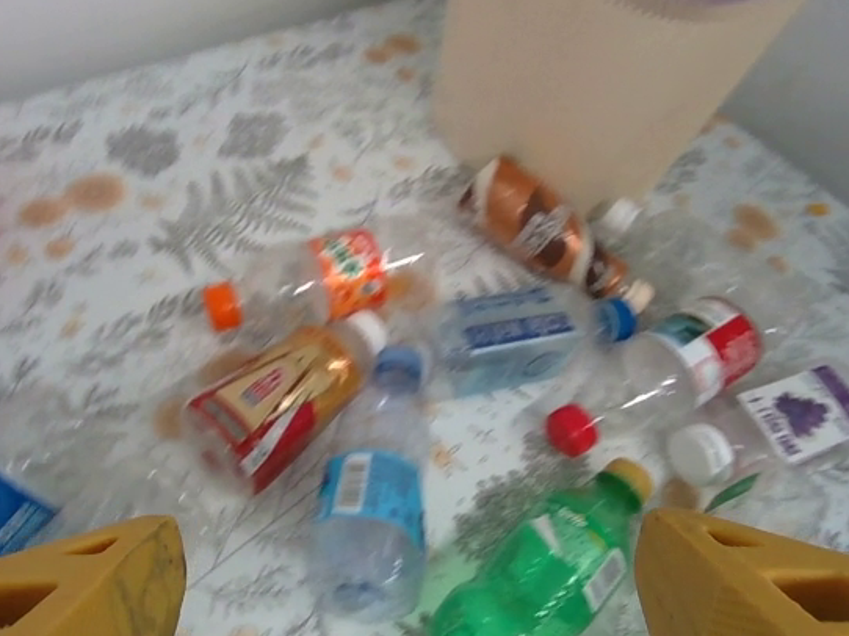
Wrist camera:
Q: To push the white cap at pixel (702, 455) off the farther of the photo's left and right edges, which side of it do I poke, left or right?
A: right
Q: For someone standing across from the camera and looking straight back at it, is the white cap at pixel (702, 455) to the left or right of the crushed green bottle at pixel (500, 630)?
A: left
